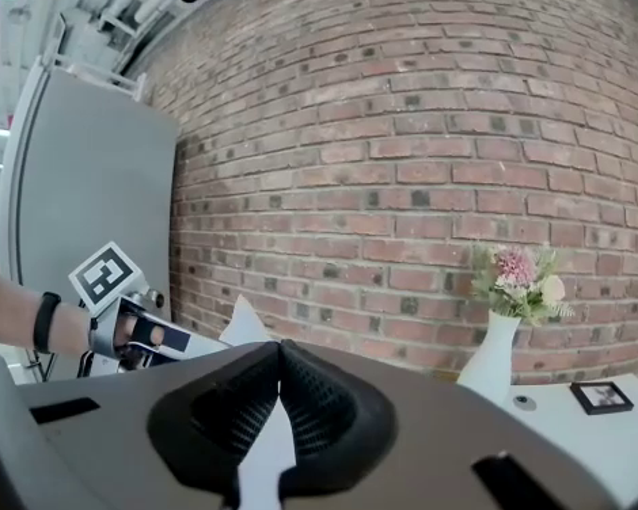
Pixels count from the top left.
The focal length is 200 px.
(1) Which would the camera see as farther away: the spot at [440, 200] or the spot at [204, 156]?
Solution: The spot at [204, 156].
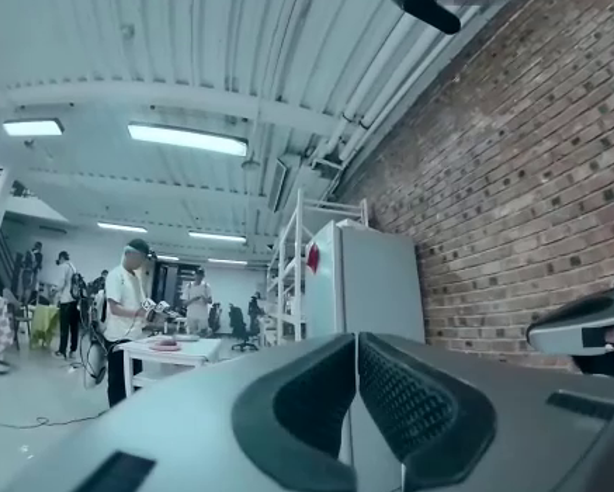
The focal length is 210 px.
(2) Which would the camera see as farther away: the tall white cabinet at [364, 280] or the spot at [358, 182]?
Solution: The spot at [358, 182].
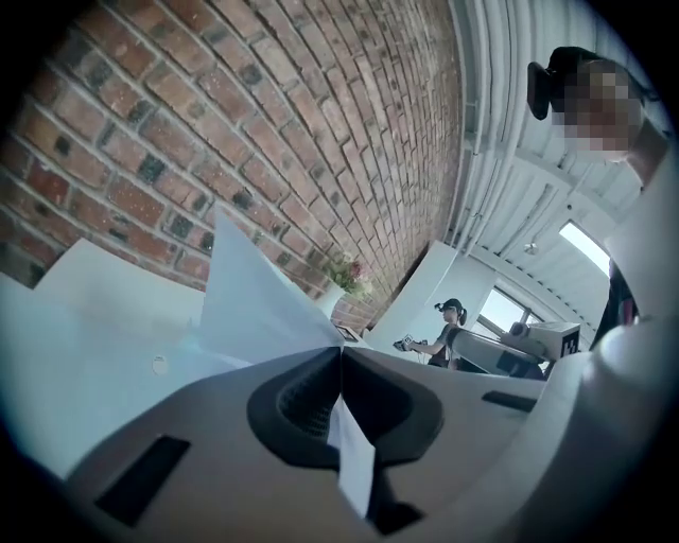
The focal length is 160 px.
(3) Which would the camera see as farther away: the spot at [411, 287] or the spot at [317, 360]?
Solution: The spot at [411, 287].
